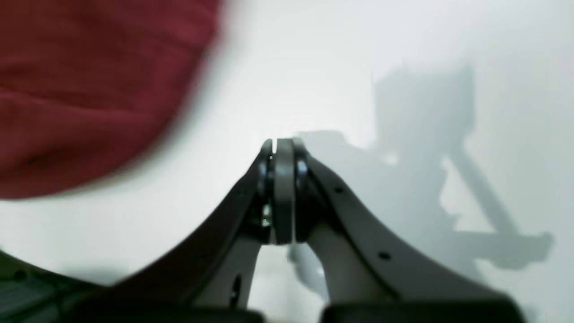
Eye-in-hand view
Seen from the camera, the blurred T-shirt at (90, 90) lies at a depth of 20 centimeters.
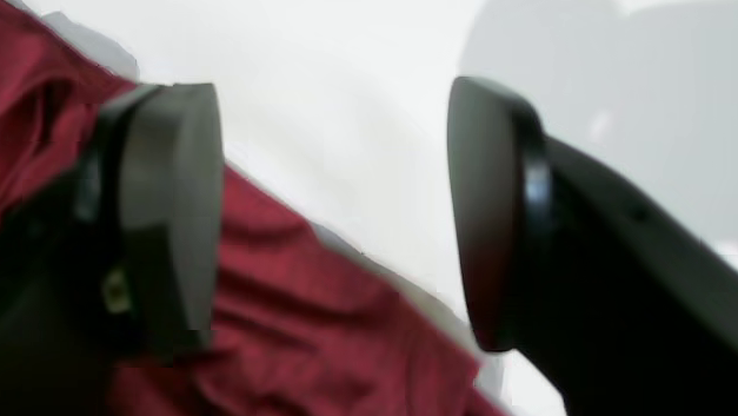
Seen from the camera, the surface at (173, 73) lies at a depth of 29 centimeters.
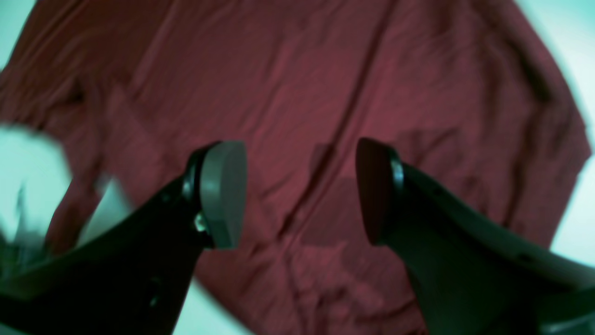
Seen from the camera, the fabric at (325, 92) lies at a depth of 25 centimeters.
